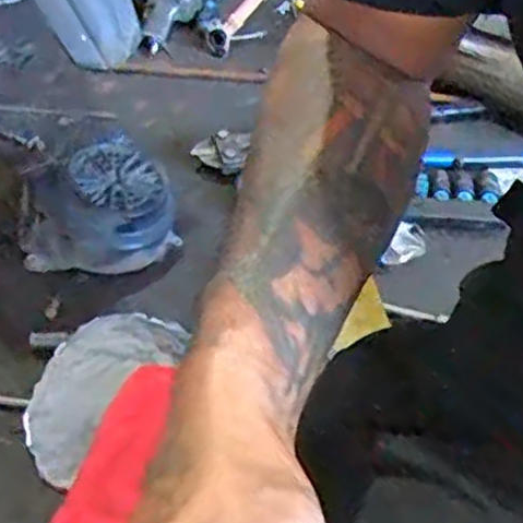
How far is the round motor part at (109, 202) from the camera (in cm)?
83.3
